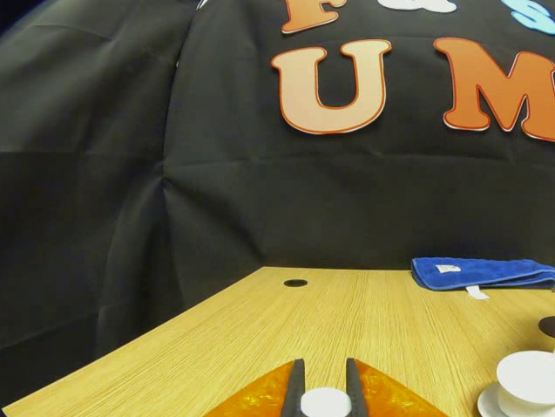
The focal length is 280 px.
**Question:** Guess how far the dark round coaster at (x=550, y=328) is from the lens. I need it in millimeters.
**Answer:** Roughly 223mm from the viewpoint.

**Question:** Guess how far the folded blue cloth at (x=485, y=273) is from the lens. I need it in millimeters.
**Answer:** Roughly 468mm from the viewpoint.

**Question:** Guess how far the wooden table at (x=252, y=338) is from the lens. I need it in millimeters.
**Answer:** Roughly 337mm from the viewpoint.

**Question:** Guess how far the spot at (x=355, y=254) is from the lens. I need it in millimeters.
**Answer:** Roughly 686mm from the viewpoint.

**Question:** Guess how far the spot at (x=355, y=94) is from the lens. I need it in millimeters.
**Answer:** Roughly 623mm from the viewpoint.

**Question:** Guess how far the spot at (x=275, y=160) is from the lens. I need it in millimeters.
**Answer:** Roughly 724mm from the viewpoint.

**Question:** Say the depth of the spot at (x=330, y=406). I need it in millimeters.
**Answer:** Estimated at 85mm.

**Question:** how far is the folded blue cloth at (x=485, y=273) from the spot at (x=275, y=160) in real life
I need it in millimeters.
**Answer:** I get 600mm.

